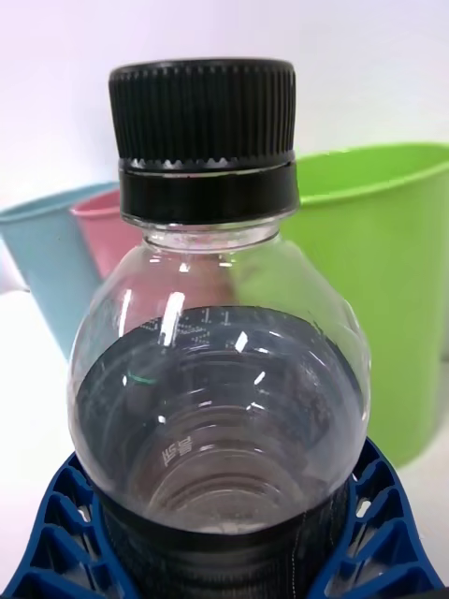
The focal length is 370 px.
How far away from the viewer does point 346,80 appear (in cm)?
30.2

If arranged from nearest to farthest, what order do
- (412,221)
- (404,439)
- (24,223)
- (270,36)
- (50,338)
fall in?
(412,221) < (404,439) < (270,36) < (24,223) < (50,338)

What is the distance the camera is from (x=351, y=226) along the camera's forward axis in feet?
0.61

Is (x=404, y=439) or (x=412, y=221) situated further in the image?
(x=404, y=439)

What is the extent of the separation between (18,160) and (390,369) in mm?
640

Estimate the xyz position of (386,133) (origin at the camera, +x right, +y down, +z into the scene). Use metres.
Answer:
(0.139, -0.141, 0.304)

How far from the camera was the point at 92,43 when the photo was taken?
0.42 meters

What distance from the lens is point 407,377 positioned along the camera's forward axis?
23.9cm

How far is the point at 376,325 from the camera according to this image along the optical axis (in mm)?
215

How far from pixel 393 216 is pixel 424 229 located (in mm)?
23

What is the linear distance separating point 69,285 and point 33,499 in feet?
0.71

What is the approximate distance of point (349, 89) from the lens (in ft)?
1.00

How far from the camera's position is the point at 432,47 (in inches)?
10.40

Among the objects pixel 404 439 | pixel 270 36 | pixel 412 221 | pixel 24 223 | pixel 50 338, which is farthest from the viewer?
pixel 50 338

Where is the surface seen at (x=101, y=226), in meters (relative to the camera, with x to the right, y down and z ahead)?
(-0.093, -0.059, 0.288)

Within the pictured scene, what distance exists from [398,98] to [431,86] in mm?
23

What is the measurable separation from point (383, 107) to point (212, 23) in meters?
0.18

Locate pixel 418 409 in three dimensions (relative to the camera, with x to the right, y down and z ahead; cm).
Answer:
(14.0, 7.6, 25.8)

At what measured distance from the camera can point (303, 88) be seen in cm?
32.3

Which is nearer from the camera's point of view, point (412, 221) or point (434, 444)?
point (412, 221)

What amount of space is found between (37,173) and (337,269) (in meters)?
0.56

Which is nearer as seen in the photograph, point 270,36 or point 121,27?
point 270,36

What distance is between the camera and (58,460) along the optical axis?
0.36 m
